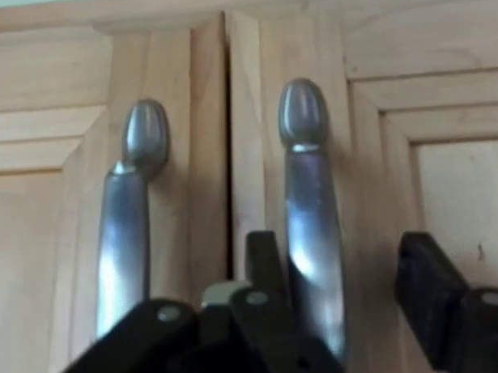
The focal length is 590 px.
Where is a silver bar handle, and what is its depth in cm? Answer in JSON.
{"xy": [312, 211], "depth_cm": 16.0}
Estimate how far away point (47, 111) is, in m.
0.210
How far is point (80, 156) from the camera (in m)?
0.206
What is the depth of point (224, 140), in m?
0.199
